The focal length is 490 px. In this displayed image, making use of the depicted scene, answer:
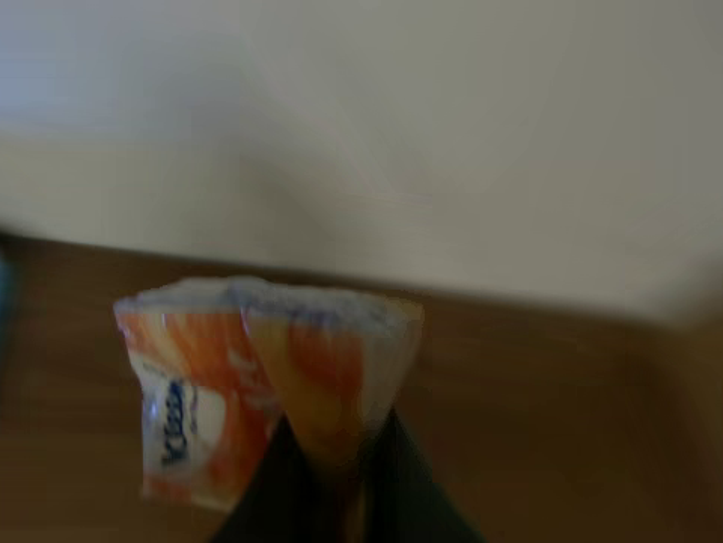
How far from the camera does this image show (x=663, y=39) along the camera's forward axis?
11.50 inches

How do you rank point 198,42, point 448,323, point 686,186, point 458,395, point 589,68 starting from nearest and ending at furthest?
point 198,42, point 589,68, point 686,186, point 458,395, point 448,323

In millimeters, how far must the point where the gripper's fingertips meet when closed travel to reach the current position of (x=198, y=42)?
245

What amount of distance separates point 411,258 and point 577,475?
275mm

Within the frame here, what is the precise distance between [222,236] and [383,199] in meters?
0.140

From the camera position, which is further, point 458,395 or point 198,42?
point 458,395

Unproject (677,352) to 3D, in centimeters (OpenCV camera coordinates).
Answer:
(39.9, 10.2, 64.1)

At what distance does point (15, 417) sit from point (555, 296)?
529 millimetres

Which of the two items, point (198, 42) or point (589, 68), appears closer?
point (198, 42)

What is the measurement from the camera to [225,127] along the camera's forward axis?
0.313m

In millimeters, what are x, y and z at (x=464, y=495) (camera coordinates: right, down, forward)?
(91, 199, 441)

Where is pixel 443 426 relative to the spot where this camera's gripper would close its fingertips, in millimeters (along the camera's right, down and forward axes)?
(83, 112, 376)

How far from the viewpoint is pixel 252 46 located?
26.7 centimetres

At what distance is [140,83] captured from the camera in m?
0.278

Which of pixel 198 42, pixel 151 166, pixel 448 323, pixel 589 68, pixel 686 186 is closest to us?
pixel 198 42

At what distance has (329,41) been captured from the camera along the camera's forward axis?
269 millimetres

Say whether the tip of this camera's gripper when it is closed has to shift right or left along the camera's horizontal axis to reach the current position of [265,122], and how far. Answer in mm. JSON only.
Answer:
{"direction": "left", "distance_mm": 56}

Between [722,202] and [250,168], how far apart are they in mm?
402

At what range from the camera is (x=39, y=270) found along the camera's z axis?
395mm

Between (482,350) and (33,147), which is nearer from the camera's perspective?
(33,147)

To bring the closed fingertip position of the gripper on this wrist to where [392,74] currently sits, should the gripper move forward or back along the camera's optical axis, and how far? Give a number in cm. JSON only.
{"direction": "forward", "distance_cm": 19.8}

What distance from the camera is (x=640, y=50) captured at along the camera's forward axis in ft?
0.973

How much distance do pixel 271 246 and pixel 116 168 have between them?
14.5cm

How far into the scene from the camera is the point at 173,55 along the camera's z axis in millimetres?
266

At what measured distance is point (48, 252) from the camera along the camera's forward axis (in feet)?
1.330

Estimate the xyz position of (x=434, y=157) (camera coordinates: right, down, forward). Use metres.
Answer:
(0.052, -0.082, 0.357)

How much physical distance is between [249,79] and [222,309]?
0.736 feet
